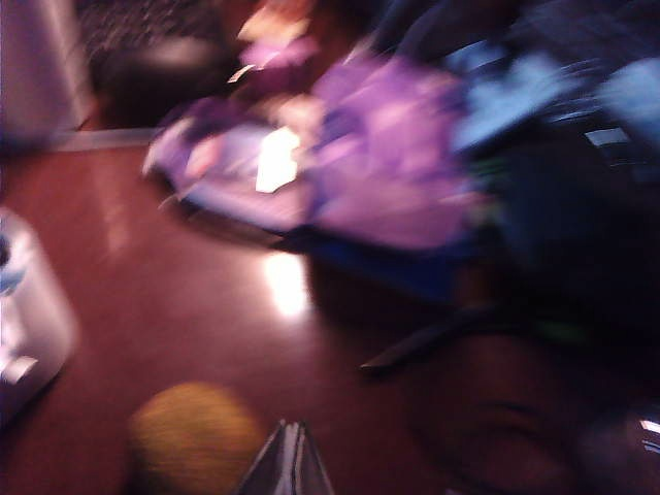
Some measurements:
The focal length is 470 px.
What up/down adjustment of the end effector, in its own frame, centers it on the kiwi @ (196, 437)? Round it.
Down by 4 in

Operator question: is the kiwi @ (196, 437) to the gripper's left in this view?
Yes

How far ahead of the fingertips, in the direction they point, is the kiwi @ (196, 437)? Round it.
Approximately 3 in

